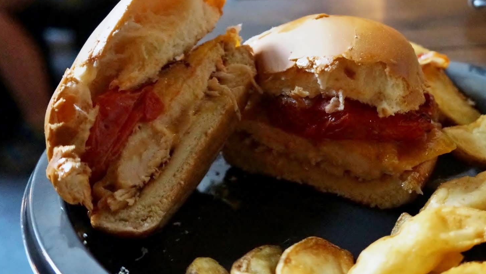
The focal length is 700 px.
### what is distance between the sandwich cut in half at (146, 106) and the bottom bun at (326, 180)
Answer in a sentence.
The sandwich cut in half at (146, 106) and the bottom bun at (326, 180) are 88 mm apart.

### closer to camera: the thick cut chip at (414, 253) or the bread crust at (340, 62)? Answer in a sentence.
Comparing the thick cut chip at (414, 253) and the bread crust at (340, 62), the smaller distance from the camera belongs to the thick cut chip.

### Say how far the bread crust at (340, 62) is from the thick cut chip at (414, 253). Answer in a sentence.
A string stretched from the bread crust at (340, 62) to the thick cut chip at (414, 253) would measure 95 mm.

